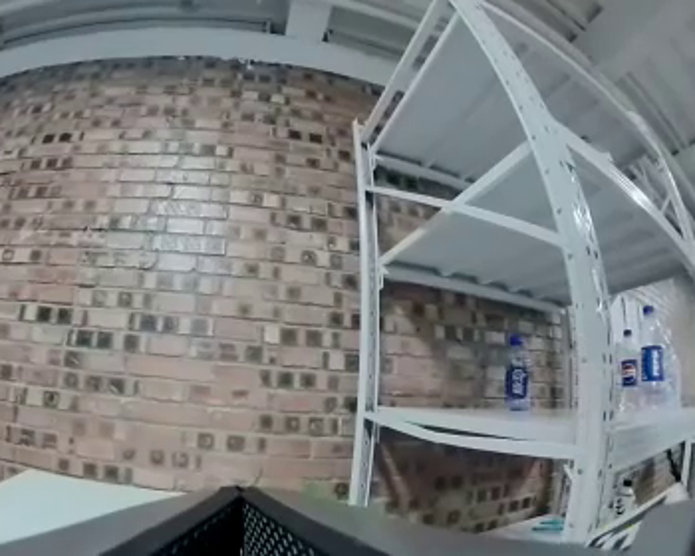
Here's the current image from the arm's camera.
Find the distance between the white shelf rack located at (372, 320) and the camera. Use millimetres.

Around 854 millimetres.

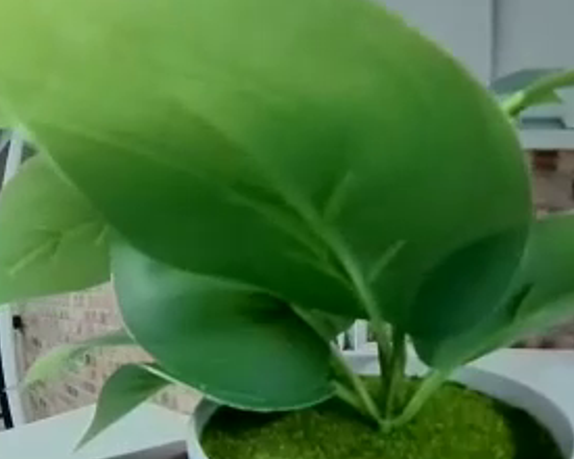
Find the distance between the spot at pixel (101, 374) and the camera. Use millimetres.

Around 1186 millimetres.

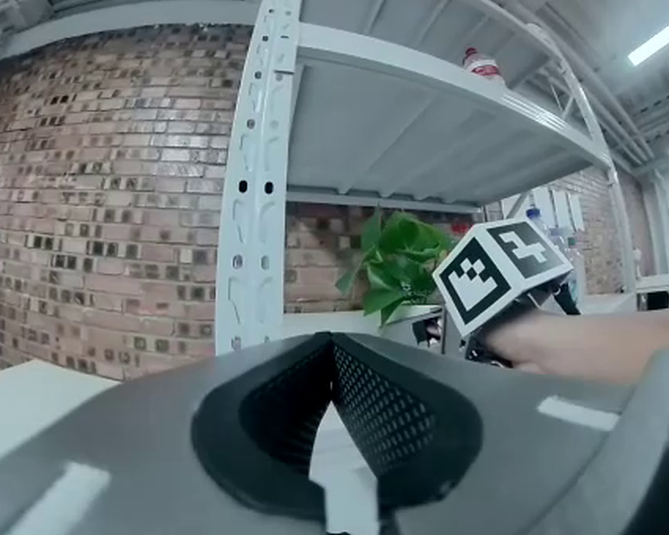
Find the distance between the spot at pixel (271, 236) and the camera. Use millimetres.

Around 178 millimetres.

